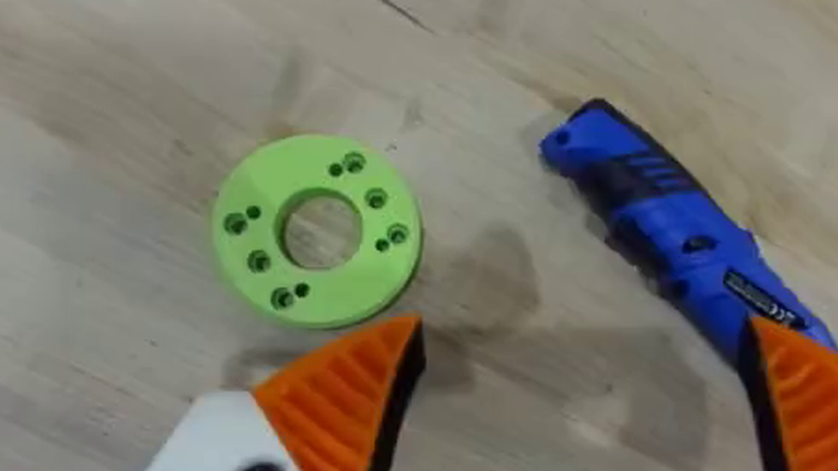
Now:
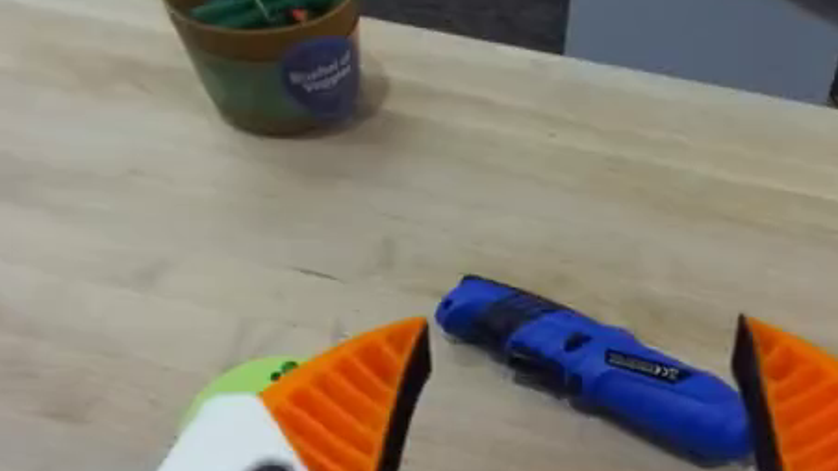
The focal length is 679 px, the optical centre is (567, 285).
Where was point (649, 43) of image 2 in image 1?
out of view
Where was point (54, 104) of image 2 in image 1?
out of view
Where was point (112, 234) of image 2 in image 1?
out of view
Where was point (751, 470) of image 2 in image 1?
out of view
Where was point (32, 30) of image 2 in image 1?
out of view
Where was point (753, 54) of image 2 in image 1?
out of view
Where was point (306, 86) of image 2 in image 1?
out of view
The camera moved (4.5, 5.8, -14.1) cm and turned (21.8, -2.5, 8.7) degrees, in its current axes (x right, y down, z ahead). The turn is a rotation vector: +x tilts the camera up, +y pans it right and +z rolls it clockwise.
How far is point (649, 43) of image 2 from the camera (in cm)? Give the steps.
Same point in image 1: out of view, so can't triangulate
Depth by eye: about 148.3 cm
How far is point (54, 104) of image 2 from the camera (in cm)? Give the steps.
Same point in image 1: out of view, so can't triangulate
Depth by eye: about 50.6 cm
